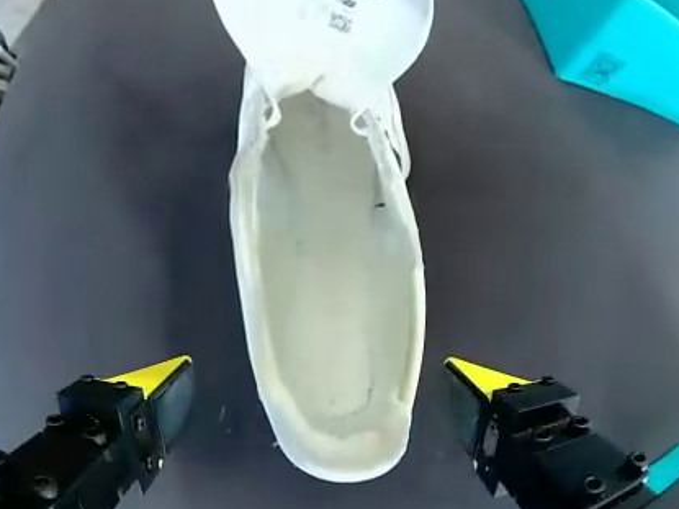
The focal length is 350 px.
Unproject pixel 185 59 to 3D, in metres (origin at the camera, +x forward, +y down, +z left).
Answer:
(0.250, -0.174, 0.136)

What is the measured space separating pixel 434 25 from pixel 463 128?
118mm

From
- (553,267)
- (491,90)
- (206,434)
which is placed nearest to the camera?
(206,434)

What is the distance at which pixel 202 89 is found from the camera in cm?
24.4

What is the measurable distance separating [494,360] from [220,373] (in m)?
0.189

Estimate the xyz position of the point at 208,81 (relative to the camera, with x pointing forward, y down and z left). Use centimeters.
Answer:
(24.6, -14.4, 10.8)

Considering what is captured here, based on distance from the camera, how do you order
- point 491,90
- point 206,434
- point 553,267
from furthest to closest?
point 491,90
point 553,267
point 206,434

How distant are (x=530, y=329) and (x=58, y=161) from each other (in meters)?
0.423

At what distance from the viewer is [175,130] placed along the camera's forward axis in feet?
0.779

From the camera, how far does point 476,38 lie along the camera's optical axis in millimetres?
265

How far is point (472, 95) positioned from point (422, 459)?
28.3 cm

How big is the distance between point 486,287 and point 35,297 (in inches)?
14.37

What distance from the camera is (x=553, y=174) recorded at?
0.244m

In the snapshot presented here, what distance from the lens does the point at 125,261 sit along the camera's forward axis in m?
0.219

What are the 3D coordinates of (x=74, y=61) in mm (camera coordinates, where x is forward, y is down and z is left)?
(249, -211, 289)

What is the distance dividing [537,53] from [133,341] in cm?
44.7

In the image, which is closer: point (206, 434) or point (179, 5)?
point (206, 434)

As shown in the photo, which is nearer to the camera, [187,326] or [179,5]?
[187,326]

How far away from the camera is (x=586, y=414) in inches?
8.34

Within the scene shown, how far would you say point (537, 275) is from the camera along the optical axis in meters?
0.229

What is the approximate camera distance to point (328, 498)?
19.8 centimetres

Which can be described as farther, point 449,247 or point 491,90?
point 491,90

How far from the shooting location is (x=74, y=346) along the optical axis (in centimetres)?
20.6
